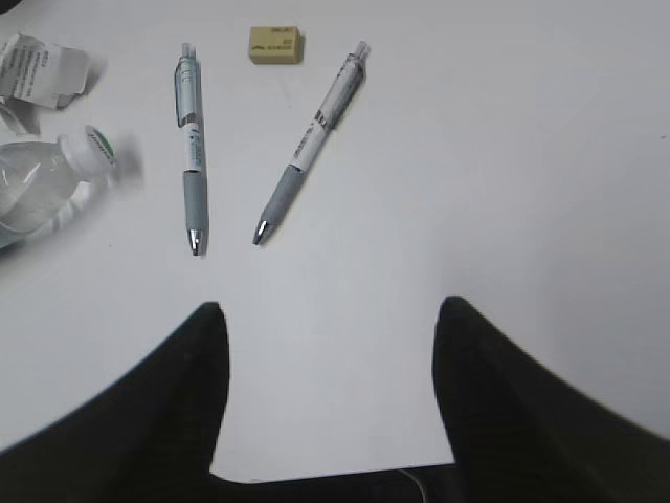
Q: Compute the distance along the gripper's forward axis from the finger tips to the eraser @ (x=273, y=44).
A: 25.6 centimetres
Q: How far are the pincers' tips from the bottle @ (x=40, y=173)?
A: 27.1 centimetres
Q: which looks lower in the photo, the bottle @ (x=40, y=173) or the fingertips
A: the fingertips
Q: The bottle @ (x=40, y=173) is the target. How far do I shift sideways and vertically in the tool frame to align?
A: left: 17.3 centimetres, down: 2.5 centimetres
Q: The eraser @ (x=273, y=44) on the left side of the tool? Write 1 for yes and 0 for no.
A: 1
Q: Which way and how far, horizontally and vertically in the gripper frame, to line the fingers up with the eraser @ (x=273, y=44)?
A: left: 3.3 centimetres, up: 4.5 centimetres
